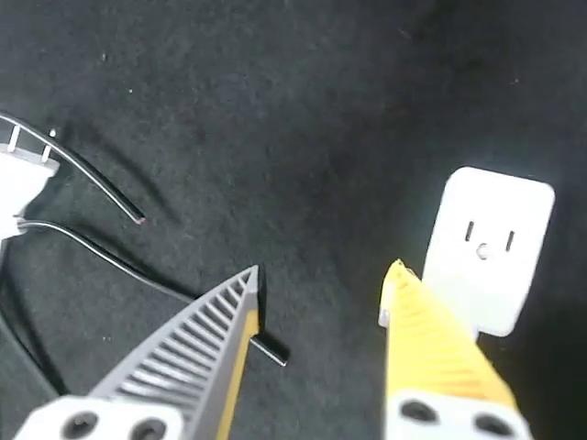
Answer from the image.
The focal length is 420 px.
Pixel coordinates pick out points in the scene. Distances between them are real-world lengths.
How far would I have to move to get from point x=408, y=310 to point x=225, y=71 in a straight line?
Roughly 122 millimetres in a straight line.
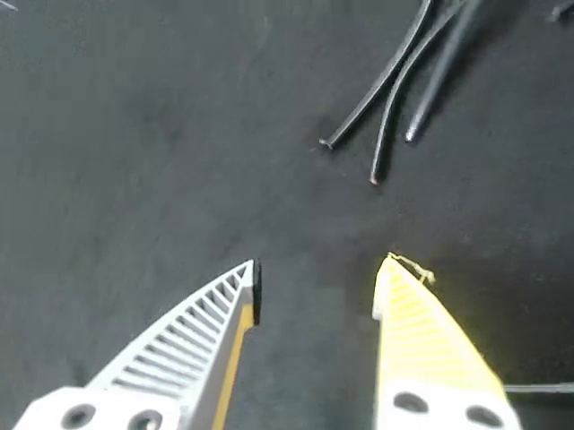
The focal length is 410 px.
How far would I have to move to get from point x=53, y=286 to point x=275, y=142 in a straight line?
Roughly 139 millimetres in a straight line.
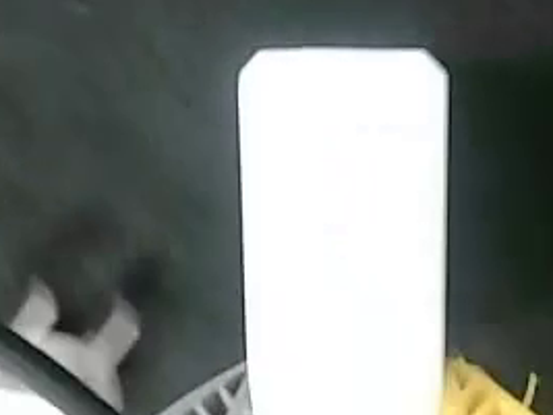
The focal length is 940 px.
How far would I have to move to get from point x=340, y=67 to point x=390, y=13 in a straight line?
Roughly 37 millimetres in a straight line.
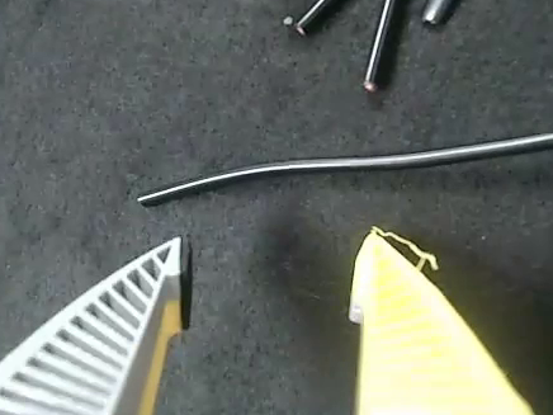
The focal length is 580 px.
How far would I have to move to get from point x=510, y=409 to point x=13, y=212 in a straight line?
Roughly 129 millimetres in a straight line.
